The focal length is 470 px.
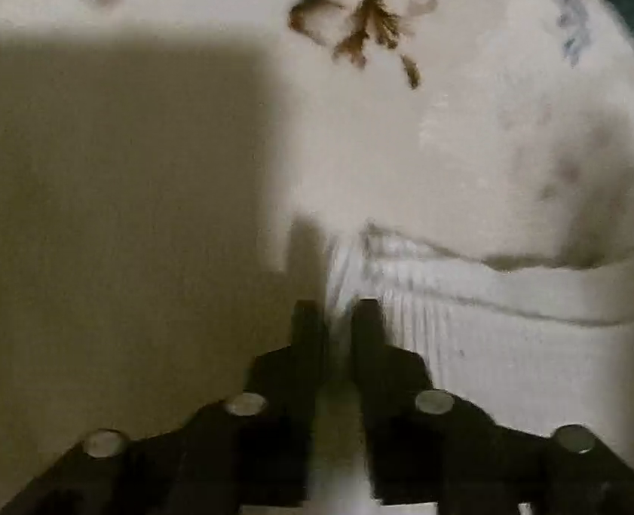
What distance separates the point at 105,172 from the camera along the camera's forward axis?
0.362 feet

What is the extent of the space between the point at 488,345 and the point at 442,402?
0.110 m

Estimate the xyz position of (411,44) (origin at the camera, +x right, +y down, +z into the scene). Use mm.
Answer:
(39, -87, 174)

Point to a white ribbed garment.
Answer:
(516, 322)

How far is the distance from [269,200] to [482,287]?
0.097m

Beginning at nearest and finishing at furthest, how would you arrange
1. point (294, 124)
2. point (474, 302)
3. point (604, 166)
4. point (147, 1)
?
point (147, 1), point (294, 124), point (474, 302), point (604, 166)

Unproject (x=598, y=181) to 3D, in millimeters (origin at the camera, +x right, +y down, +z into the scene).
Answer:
(184, -44, 261)

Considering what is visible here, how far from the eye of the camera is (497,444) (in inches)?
2.61

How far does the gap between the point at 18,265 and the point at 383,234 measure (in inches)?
4.50

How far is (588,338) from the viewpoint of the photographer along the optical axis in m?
0.206

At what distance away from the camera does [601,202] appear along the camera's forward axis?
26.1 centimetres

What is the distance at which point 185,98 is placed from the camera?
4.86 inches

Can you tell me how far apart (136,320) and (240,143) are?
0.059 metres

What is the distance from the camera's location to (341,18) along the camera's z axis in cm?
15.7

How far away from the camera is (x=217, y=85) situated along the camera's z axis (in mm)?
129

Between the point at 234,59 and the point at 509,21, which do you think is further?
the point at 509,21

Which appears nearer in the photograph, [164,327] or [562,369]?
[164,327]

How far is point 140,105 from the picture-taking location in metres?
0.116
